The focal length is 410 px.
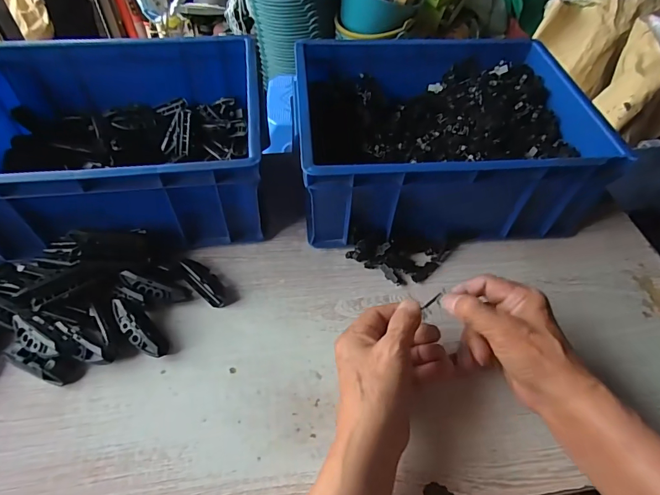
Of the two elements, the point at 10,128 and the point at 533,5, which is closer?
the point at 10,128

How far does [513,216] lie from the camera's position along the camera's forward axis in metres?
0.466

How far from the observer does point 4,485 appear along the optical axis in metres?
0.324

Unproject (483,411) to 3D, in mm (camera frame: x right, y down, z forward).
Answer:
(139, 148, 368)

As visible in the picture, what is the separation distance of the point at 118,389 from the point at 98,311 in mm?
81

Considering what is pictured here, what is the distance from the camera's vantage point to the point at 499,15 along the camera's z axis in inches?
79.30

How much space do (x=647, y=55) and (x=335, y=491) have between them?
54.33 inches

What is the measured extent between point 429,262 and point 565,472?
0.763 ft

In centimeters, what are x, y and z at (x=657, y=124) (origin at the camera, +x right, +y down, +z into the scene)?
(95.4, -35.8, 118.6)

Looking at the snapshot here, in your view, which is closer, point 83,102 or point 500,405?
point 500,405

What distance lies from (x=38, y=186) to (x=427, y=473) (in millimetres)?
429

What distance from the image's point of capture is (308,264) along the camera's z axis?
47.3 centimetres

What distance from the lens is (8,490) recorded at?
0.323m

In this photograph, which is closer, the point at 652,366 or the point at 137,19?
the point at 652,366

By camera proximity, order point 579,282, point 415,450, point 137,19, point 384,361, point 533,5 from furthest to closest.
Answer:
point 533,5
point 137,19
point 579,282
point 415,450
point 384,361

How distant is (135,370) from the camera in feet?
1.268

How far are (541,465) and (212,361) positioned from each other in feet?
1.014

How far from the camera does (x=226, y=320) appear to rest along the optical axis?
0.426 m

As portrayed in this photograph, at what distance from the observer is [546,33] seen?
134.6 centimetres

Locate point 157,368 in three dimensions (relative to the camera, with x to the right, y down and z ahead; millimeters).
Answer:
(-165, 116, 389)

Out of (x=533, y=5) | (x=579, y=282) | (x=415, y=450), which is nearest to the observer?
(x=415, y=450)

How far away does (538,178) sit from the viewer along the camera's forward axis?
0.414 metres

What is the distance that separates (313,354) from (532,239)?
301 mm
